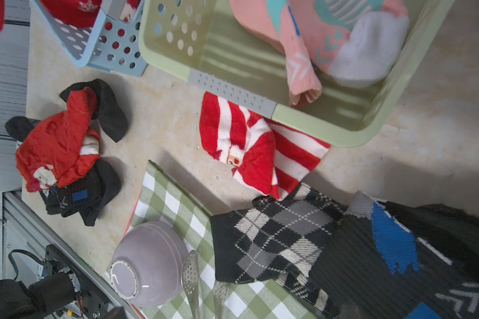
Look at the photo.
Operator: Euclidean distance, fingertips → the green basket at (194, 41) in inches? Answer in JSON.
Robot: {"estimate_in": 9.5}
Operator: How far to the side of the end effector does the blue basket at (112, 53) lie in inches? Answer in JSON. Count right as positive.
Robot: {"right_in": -5.4}
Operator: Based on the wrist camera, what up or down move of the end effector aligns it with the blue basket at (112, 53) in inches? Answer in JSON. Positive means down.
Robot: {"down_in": -4.1}
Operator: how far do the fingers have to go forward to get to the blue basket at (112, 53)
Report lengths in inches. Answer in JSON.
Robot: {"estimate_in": 8.5}
